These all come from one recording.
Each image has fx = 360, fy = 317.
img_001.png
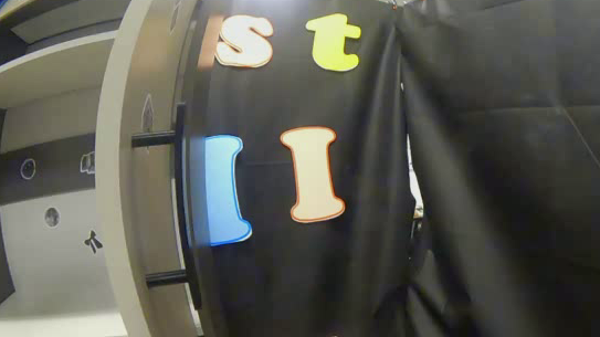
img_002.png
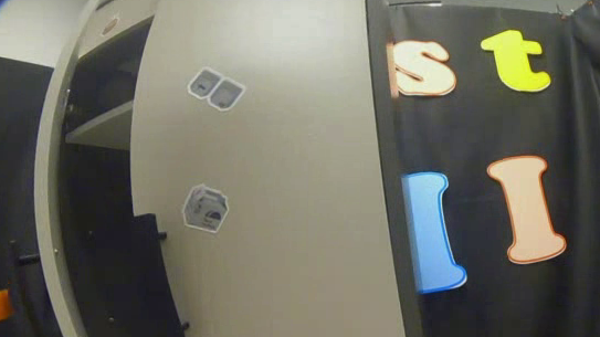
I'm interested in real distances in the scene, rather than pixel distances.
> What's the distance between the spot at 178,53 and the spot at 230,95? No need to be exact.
4 inches.
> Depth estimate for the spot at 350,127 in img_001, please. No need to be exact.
43 inches.
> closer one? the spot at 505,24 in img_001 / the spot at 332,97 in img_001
The spot at 505,24 in img_001.
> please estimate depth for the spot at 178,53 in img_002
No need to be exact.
15 inches.
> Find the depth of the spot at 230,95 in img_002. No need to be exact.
13 inches.
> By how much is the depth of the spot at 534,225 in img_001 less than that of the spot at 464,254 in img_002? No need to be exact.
5 inches.
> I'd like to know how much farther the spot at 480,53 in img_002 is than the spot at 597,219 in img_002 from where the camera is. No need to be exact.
9 inches.
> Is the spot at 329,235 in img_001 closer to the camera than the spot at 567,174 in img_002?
No.
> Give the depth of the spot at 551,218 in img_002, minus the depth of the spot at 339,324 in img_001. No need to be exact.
-11 inches.
